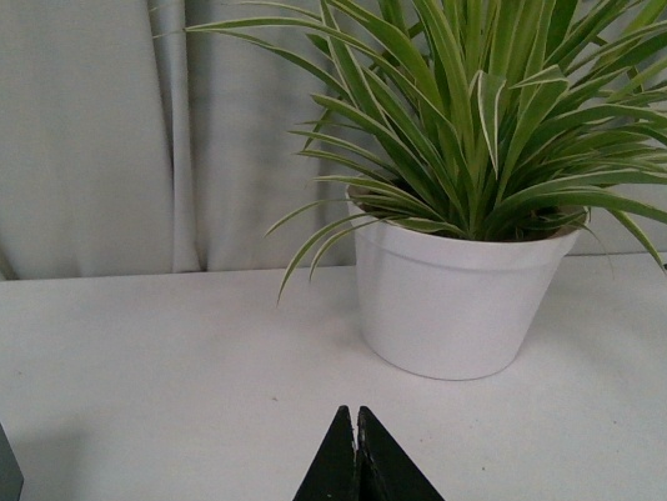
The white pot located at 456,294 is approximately 138 mm in width.
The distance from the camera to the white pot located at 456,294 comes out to 344 mm.
